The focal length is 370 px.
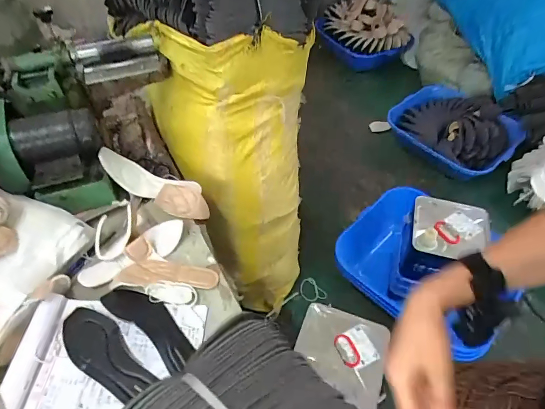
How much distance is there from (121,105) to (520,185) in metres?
1.701

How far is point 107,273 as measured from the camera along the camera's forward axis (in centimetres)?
76.3

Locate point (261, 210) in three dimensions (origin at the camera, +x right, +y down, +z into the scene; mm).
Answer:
(-30, 16, 1010)

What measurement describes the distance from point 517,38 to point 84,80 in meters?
1.869

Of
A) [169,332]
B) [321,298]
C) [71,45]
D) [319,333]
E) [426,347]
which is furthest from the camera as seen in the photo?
[321,298]

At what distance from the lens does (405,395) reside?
0.384 metres

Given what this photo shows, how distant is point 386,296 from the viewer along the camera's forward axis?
1340 millimetres

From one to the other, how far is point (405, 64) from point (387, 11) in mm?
316

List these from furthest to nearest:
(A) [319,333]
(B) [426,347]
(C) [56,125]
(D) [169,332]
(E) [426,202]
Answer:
(E) [426,202]
(A) [319,333]
(C) [56,125]
(D) [169,332]
(B) [426,347]

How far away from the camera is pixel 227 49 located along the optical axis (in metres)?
0.753

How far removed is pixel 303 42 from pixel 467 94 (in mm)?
1389

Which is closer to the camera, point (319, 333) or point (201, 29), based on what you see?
point (201, 29)

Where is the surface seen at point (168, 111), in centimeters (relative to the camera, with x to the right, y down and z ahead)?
(-26.4, -23.7, 94.5)

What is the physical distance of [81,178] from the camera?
79.7 cm

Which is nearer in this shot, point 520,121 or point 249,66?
point 249,66

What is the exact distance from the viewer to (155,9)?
2.838 ft

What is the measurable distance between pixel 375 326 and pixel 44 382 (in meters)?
0.790

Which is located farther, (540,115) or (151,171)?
(540,115)

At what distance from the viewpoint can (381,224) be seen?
4.765ft

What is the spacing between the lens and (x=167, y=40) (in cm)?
85.0

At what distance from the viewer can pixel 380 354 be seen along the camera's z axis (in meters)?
0.991

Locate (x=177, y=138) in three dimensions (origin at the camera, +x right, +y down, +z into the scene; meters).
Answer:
(-0.247, -0.170, 0.963)

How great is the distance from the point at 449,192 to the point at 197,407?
5.491ft
